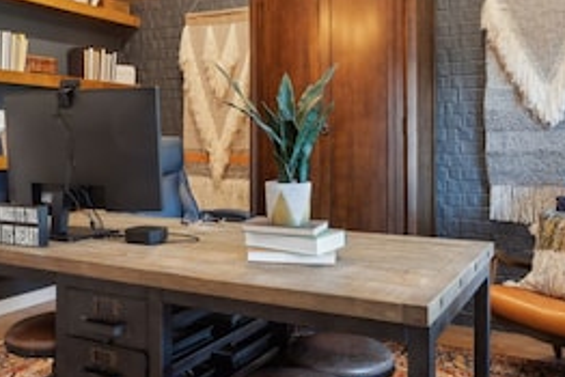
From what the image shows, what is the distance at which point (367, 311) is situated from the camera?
54.2 inches

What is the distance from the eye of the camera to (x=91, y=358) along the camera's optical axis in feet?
5.76

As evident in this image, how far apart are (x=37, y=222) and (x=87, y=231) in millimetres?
290

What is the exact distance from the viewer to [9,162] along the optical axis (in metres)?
2.15

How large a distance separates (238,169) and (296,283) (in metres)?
2.96

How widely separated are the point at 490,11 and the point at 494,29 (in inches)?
4.1

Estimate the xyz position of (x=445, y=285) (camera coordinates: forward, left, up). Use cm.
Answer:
(149, -37, -22)

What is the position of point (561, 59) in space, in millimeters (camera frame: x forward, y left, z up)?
(3459, -1483, 705)

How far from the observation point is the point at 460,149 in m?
3.81

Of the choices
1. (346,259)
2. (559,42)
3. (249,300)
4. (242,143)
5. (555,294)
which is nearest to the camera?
(249,300)

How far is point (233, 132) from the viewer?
4390 mm

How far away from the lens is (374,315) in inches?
54.0

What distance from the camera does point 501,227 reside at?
376 centimetres

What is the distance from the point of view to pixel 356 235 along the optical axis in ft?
7.20

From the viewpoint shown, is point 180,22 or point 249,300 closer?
point 249,300

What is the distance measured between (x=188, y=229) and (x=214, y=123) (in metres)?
2.22

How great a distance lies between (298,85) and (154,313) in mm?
2234

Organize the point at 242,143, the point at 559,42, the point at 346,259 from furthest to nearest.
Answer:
the point at 242,143, the point at 559,42, the point at 346,259

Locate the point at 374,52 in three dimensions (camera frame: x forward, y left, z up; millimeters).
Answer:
(3410, -487, 745)

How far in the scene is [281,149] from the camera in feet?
5.58

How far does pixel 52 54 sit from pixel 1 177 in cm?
95

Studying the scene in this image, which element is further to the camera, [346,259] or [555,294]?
[555,294]

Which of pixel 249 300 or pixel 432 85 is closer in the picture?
pixel 249 300
